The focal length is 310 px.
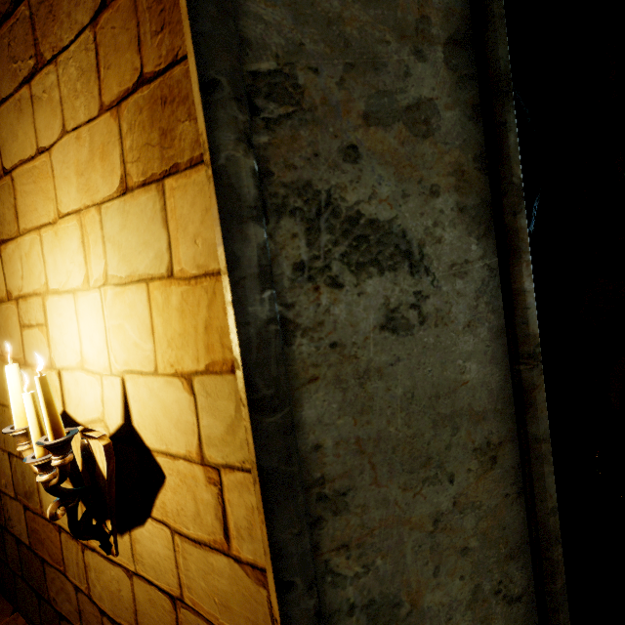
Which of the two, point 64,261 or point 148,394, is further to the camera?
point 64,261

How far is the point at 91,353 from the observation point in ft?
4.74

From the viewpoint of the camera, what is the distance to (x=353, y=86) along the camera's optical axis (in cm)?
72

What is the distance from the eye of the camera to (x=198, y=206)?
3.34 feet

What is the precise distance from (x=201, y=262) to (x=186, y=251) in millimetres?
82

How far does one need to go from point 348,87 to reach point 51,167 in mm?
1498

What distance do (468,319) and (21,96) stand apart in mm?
2226

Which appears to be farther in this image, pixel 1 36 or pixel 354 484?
pixel 1 36

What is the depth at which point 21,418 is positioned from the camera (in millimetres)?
1368

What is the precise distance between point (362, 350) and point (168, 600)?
1.51m

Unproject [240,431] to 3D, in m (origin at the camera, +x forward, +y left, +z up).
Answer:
(1.03, 0.24, -0.39)

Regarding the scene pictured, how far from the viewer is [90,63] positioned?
123 centimetres

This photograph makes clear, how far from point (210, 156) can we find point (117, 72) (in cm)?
93

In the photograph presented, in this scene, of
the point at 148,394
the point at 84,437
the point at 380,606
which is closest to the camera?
the point at 380,606

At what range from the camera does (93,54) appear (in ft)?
3.97

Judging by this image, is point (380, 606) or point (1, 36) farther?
point (1, 36)

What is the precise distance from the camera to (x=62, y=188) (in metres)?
1.43

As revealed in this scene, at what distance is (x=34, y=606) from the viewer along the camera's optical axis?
2.18 meters

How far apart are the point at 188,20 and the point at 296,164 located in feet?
1.08

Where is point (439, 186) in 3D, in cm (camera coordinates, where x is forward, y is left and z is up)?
(79, -32, 32)

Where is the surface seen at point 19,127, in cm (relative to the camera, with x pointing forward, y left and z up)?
(157, 147, 93)

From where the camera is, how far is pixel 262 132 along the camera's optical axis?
2.19ft

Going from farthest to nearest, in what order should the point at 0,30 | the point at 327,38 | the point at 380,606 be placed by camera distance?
1. the point at 0,30
2. the point at 380,606
3. the point at 327,38
